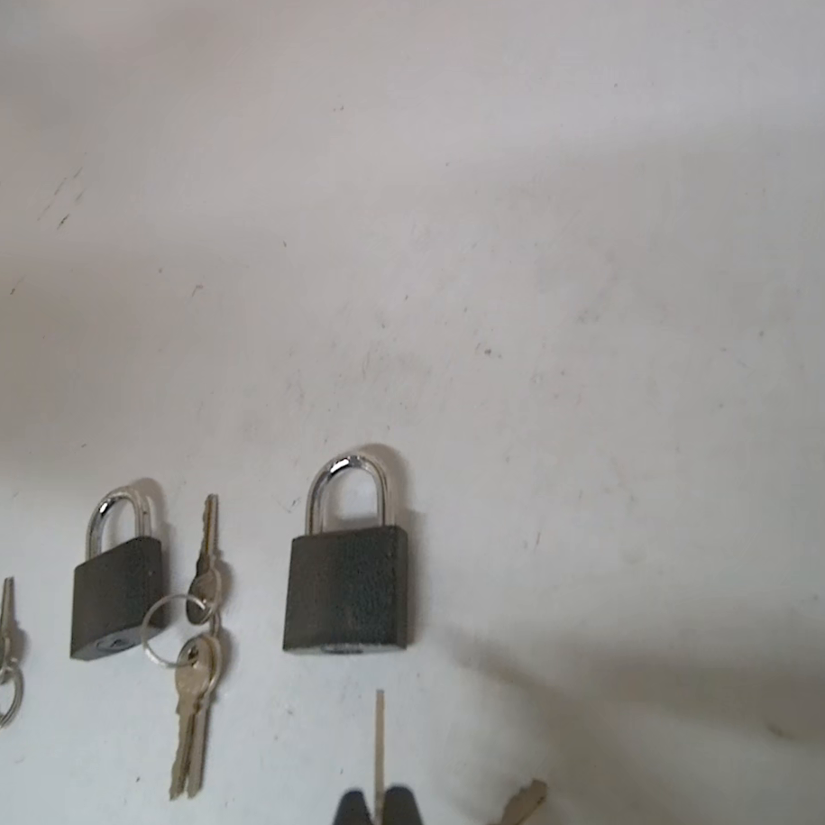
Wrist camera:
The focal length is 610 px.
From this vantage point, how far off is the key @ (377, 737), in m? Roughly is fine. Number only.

0.14

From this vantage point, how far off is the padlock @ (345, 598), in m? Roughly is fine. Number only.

0.15

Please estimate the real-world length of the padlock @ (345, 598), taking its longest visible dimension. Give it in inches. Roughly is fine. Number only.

2

